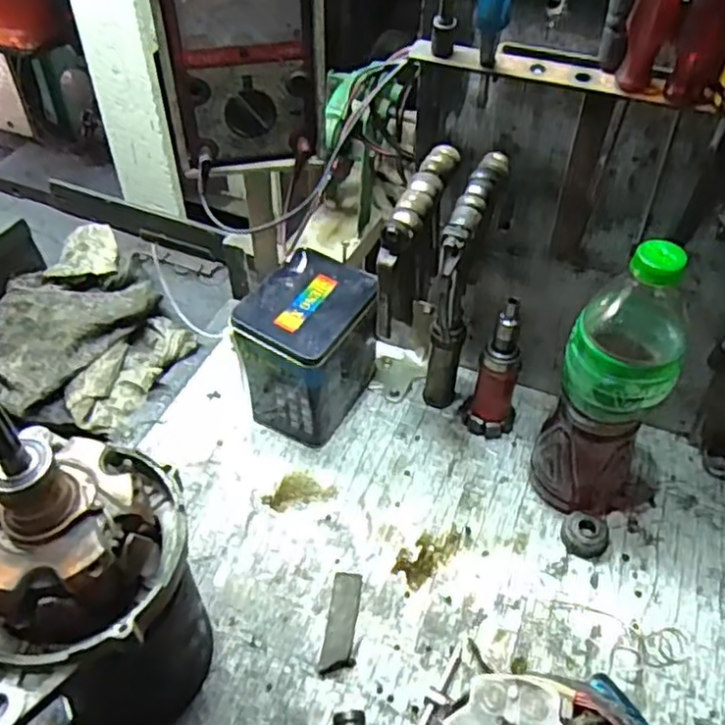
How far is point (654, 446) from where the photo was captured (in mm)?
668

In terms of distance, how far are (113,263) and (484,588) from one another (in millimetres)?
550

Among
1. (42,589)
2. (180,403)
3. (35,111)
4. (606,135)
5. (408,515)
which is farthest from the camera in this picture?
(35,111)

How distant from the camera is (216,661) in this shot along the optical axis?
1.757ft

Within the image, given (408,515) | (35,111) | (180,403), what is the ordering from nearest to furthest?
(408,515)
(180,403)
(35,111)

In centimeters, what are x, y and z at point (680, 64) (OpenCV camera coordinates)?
(18.9, -17.8, 40.7)

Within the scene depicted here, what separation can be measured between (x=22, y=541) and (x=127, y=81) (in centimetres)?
74.5

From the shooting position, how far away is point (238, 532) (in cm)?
60.8

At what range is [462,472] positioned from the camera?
65.1cm

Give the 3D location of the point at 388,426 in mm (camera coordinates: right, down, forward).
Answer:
(25, 64, 686)

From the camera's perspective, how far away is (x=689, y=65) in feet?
1.329

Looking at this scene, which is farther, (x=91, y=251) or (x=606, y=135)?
(x=91, y=251)

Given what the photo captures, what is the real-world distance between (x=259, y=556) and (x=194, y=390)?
20.8cm

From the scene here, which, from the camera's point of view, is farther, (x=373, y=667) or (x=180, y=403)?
(x=180, y=403)

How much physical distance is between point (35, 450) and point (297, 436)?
13.47 inches

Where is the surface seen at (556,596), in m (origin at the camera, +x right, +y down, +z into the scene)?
(0.158, 0.191, 0.568)

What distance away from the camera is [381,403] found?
0.704 m

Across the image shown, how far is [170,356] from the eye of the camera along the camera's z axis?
2.446 feet

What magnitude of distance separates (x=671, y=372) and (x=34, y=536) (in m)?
0.416

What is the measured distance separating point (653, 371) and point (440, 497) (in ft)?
0.769

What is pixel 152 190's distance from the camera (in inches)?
39.52

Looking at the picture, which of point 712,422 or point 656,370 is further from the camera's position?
point 712,422

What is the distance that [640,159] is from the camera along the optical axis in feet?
1.626
